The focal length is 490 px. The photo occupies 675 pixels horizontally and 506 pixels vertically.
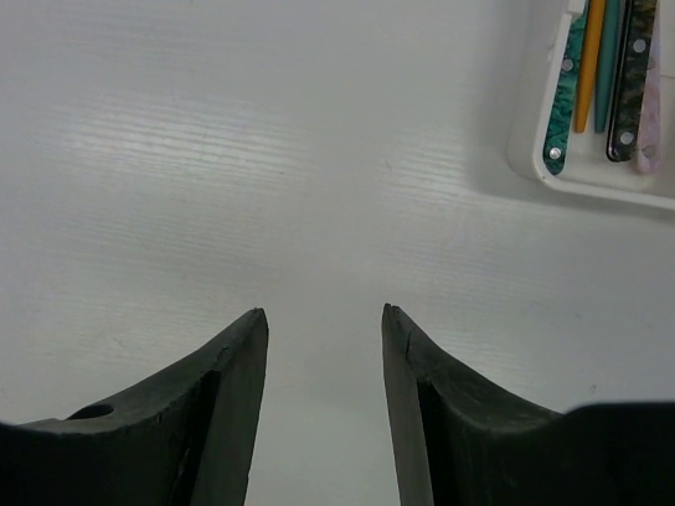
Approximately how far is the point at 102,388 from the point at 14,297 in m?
0.073

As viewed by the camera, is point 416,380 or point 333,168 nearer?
point 416,380

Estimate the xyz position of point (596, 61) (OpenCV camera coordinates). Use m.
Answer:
(0.138, -0.102, 0.258)

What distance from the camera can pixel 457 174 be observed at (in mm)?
271

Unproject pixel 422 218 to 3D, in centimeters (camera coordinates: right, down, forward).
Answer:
(4.7, -1.9, 27.4)

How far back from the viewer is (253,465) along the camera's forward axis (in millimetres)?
292

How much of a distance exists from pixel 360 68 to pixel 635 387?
0.242 meters

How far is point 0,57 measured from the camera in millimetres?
267

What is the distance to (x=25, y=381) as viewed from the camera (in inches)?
11.34

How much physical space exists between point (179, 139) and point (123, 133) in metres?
0.031

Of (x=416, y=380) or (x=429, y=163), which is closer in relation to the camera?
(x=416, y=380)

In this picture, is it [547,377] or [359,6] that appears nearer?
[359,6]

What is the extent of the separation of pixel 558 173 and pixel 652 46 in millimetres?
80

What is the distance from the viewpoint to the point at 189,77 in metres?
0.267

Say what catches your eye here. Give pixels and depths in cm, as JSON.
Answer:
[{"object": "marbled teal handle", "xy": [566, 91], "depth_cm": 25.5}]

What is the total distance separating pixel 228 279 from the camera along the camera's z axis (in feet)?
0.917

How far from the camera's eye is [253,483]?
0.962 ft

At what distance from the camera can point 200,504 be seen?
3.01 inches
